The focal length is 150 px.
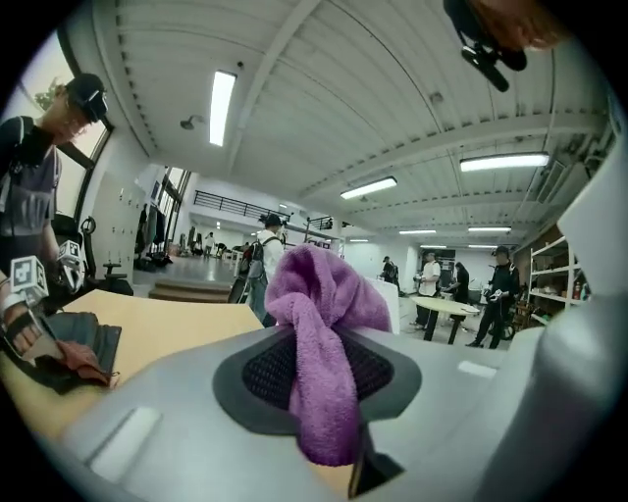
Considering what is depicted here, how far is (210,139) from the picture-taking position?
1.466 meters

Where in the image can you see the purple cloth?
(318,315)

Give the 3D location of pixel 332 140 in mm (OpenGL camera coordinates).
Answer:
(288, 1618, -1876)

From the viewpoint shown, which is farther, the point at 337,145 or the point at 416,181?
the point at 416,181

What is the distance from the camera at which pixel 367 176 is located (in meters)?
2.633

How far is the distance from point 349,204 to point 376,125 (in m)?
2.735

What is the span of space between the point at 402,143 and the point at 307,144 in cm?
141.0

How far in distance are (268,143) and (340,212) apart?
3056 mm

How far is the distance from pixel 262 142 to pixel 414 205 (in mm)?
3648

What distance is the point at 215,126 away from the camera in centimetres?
126.0

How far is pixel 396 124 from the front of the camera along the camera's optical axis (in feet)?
4.346

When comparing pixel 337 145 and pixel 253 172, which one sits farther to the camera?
pixel 253 172

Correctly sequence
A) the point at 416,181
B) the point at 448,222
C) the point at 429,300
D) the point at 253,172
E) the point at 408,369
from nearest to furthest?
the point at 408,369
the point at 429,300
the point at 416,181
the point at 253,172
the point at 448,222

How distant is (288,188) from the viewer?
3731mm

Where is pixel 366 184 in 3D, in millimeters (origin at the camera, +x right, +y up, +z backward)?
(943, 1150, -2382)

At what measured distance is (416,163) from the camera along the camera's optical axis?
1.890 metres

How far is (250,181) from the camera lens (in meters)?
3.207

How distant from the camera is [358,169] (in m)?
2.342
